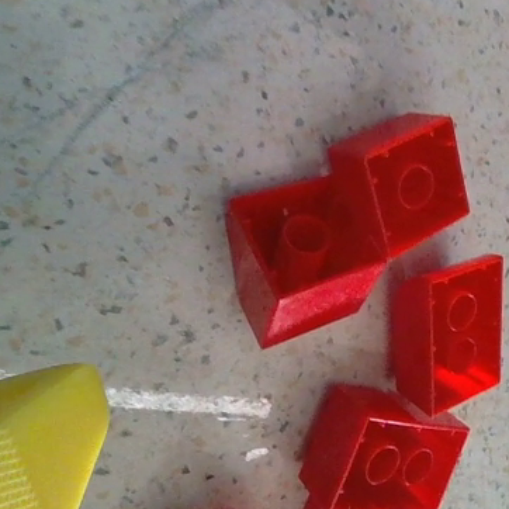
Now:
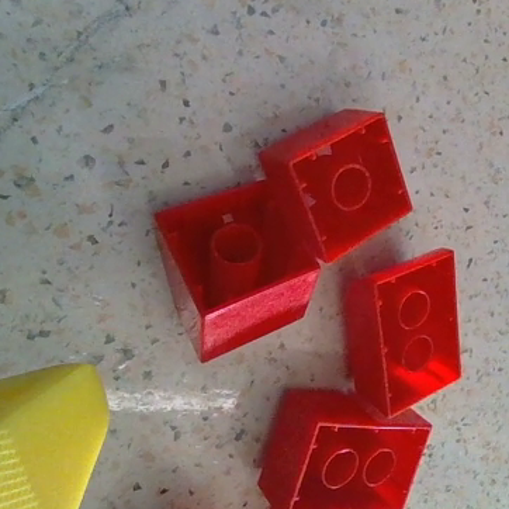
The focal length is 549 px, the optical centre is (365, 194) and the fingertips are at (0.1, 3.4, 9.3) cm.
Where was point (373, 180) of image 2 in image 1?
[436, 181]
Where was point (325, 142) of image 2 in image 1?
[397, 141]
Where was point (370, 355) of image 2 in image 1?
[416, 354]
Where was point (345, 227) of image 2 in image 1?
[407, 225]
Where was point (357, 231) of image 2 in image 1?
[418, 230]
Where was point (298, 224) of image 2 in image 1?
[366, 218]
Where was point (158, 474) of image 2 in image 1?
[206, 459]
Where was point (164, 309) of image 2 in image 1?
[226, 295]
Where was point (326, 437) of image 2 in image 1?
[373, 432]
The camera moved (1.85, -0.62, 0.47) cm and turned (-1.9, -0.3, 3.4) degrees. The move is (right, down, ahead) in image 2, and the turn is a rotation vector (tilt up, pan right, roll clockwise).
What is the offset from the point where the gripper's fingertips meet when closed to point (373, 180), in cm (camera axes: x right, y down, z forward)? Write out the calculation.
Match in image 1: (436, 181)
Lens distortion: small
With the camera's turn undone = (436, 181) rotated by (1.9, 0.3, -3.4) degrees = (438, 158)
Shift in x = 438 - 373 = 65 px
Pixels from centre = 438 - 365 = 73 px
Depth = (focal length · move right - pixels from centre · move ahead) / shift = (549 · 1.85 - 73 · 0.47) / 65 = (1015.65 - 34.31) / 65 = 981.34 / 65 = 15.1 cm
Right of the camera = (x - centre x) · depth / focal length = (373 - 365) · 15.1 / 549 = 0.2 cm
Down from the camera = (y - centre y) · depth / focal length = (180 - 194) · 15.1 / 549 = -0.4 cm
Offset = (right, down, depth) - fingertips = (0.2, -0.4, 15.1) - (0.1, 3.4, 9.3) = (0.1, -3.8, 5.8) cm
Between the fingers? no
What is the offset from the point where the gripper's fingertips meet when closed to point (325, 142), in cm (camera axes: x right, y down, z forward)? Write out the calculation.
Match in image 1: (397, 141)
Lens distortion: small
With the camera's turn undone = (397, 141) rotated by (1.9, 0.3, -3.4) degrees = (396, 121)
Shift in x = 396 - 325 = 71 px
Pixels from centre = 396 - 365 = 31 px
Depth = (focal length · move right - pixels from centre · move ahead) / shift = (549 · 1.85 - 31 · 0.47) / 71 = (1015.65 - 14.57) / 71 = 1001.08 / 71 = 14.1 cm
Right of the camera = (x - centre x) · depth / focal length = (325 - 365) · 14.1 / 549 = -1.0 cm
Down from the camera = (y - centre y) · depth / focal length = (142 - 194) · 14.1 / 549 = -1.3 cm
Offset = (right, down, depth) - fingertips = (-1.0, -1.3, 14.1) - (0.1, 3.4, 9.3) = (-1.1, -4.7, 4.8) cm
Between the fingers? no
